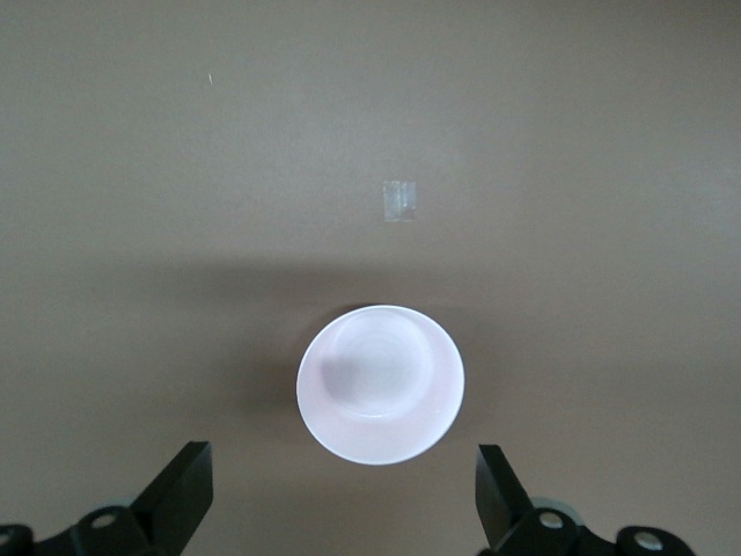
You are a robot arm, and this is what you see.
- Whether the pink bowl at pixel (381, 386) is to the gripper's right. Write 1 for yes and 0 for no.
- 1
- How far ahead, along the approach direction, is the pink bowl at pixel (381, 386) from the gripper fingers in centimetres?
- 19.9 centimeters
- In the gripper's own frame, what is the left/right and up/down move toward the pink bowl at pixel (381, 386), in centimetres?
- 1.6 centimeters right; 4.0 centimeters down
